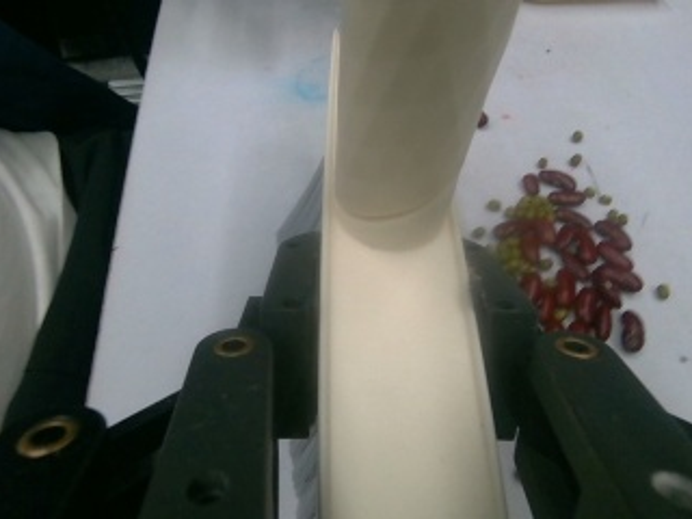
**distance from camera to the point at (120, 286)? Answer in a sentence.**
The estimated depth of the point at (120, 286) from the camera is 18.1 cm.

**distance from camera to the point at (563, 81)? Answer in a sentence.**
The estimated depth of the point at (563, 81) from the camera is 24.4 cm.

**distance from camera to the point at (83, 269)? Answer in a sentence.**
The estimated depth of the point at (83, 269) from the camera is 21.8 cm.

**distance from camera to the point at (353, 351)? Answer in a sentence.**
The estimated depth of the point at (353, 351) from the camera is 8.0 cm.

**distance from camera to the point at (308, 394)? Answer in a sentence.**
The estimated depth of the point at (308, 394) from the camera is 7.9 cm.

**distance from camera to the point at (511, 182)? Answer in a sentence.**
The estimated depth of the point at (511, 182) from the camera is 20.6 cm.

